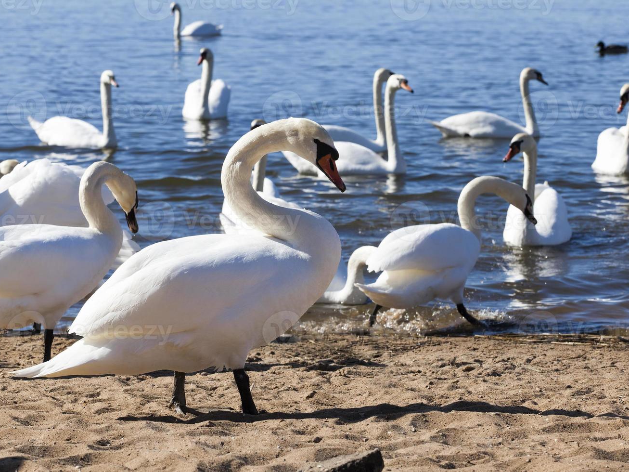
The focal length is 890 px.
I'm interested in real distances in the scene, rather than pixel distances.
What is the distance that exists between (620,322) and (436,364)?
7.58 ft

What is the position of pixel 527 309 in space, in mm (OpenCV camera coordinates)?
(1796, 622, 7462)

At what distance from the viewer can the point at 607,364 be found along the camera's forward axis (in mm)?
5529

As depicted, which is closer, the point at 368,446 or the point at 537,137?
the point at 368,446

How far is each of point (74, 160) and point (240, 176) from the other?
9667 millimetres

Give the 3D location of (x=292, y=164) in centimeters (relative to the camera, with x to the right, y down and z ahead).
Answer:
(-33, -105, 1305)

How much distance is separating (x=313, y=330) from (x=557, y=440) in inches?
133

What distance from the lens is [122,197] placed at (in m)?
5.83

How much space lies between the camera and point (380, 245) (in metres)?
6.76

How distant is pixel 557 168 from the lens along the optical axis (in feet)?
42.6

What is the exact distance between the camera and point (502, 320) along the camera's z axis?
7.16m

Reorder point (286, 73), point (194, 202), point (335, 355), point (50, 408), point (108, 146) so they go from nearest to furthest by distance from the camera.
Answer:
1. point (50, 408)
2. point (335, 355)
3. point (194, 202)
4. point (108, 146)
5. point (286, 73)

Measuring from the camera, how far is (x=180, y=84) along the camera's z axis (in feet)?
68.5

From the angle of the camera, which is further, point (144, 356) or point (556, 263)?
point (556, 263)

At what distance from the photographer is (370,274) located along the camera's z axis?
8437 millimetres

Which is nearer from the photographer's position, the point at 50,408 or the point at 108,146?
the point at 50,408

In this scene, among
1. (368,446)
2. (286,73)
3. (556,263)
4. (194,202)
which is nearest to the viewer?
(368,446)

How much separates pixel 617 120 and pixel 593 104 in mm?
1201

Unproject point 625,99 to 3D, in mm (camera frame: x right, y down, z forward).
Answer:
(4603, -2010, 13095)

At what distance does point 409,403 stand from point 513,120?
43.9 ft

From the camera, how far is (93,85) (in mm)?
19554

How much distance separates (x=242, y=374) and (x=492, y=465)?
135 centimetres

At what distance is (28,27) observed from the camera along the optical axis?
2933cm
